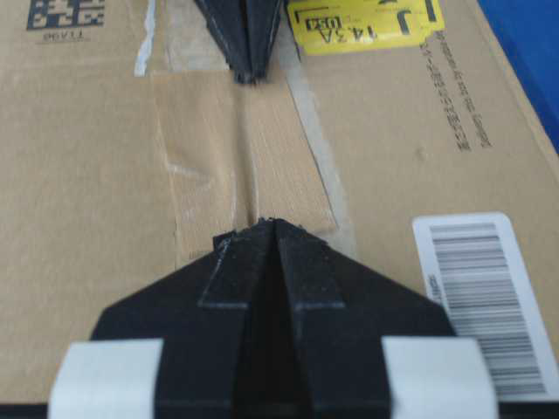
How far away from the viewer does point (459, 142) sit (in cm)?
19.6

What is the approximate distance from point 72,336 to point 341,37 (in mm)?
145

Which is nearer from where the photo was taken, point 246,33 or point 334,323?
point 334,323

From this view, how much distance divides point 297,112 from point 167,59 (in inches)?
2.22

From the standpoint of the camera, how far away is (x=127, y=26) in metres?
0.227

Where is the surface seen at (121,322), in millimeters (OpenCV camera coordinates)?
(-25, 17, 92)

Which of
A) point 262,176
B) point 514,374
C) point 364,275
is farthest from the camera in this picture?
point 262,176

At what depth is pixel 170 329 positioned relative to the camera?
0.090 meters

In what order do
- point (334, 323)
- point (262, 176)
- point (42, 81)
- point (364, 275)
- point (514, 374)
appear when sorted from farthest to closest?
1. point (42, 81)
2. point (262, 176)
3. point (514, 374)
4. point (364, 275)
5. point (334, 323)

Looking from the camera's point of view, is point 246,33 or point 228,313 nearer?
point 228,313

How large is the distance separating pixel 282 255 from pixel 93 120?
10.8 cm

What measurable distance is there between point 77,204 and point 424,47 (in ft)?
0.466

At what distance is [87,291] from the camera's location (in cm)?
16.6

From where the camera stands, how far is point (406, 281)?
167mm

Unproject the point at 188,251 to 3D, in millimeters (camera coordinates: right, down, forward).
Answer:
(-26, 11, 172)

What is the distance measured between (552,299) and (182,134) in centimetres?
12.8

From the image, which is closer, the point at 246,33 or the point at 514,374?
the point at 514,374

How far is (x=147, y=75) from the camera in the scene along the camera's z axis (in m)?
0.213

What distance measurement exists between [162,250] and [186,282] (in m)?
0.063

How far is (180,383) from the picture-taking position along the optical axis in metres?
0.079

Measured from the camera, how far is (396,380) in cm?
7.9

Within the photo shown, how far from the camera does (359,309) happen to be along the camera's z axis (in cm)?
9.7

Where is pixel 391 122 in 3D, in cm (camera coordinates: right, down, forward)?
(4.1, -3.3, 20.0)
